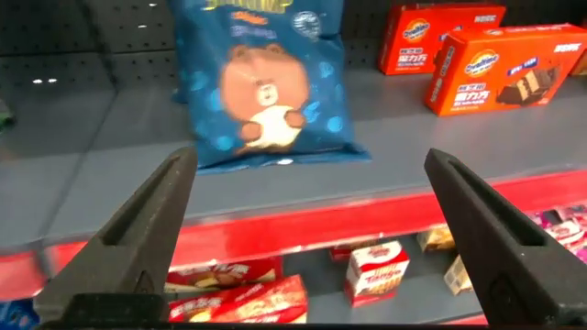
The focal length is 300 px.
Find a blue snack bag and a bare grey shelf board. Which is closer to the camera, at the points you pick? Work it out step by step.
Blue snack bag: at (261, 50), depth ≈ 28.1 cm
Bare grey shelf board: at (523, 142), depth ≈ 37.6 cm
Depths: 28.1 < 37.6
Closer to the camera: blue snack bag
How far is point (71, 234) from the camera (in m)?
0.256
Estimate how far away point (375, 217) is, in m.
0.302
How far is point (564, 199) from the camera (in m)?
0.358
